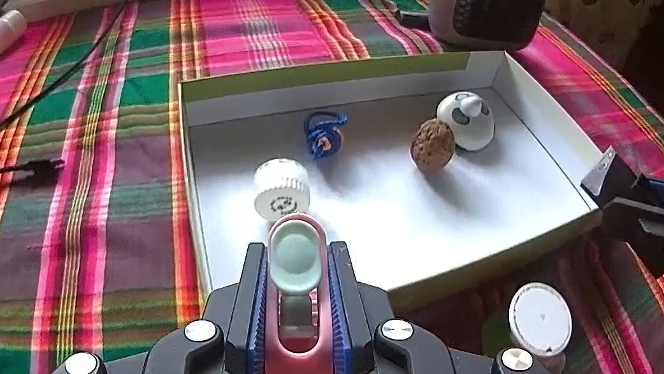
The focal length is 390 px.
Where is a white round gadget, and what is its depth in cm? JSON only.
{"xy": [280, 179], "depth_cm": 17.9}
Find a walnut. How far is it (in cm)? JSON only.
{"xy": [431, 150], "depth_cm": 20.5}
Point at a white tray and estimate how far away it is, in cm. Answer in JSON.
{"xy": [424, 237], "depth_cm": 19.2}
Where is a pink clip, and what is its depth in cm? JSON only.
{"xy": [287, 367], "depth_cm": 9.1}
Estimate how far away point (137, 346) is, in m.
0.146
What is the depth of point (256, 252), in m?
0.111
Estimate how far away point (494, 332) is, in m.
0.154
